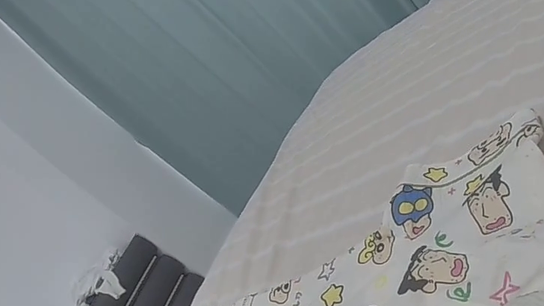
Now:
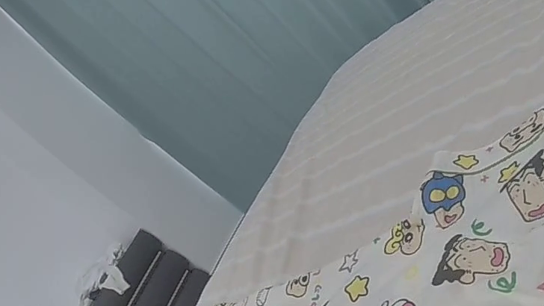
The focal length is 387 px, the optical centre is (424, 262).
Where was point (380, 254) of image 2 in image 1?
[354, 263]
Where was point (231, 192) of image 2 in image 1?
[225, 196]
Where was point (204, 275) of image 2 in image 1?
[197, 279]
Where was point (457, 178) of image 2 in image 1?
[426, 191]
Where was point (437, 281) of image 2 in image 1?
[402, 290]
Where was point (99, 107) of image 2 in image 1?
[94, 114]
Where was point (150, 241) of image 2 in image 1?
[145, 246]
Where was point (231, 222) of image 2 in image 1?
[224, 228]
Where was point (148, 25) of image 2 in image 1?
[141, 33]
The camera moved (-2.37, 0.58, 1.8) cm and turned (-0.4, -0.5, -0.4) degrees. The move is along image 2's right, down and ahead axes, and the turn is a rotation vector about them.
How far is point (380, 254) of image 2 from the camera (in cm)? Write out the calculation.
Same point in image 1: (354, 263)
Lens distortion: small
Without the rotation = (354, 263) rotated by (0.4, 0.5, 0.4) degrees = (357, 260)
Shift in x = 357 − 380 = -23 px
Pixels from centre = 357 − 424 = -67 px
Depth = (focal length × move right − pixels from centre × move ahead) / shift = (387 × (-2.37) − (-67) × 1.8) / (-23) = (-917.19 − (-120.6)) / (-23) = -796.59 / (-23) = 34.6 cm
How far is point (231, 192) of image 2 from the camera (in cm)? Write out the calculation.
Same point in image 1: (225, 196)
Lens distortion: too large to triangulate
Depth by eye ≈ 217.1 cm
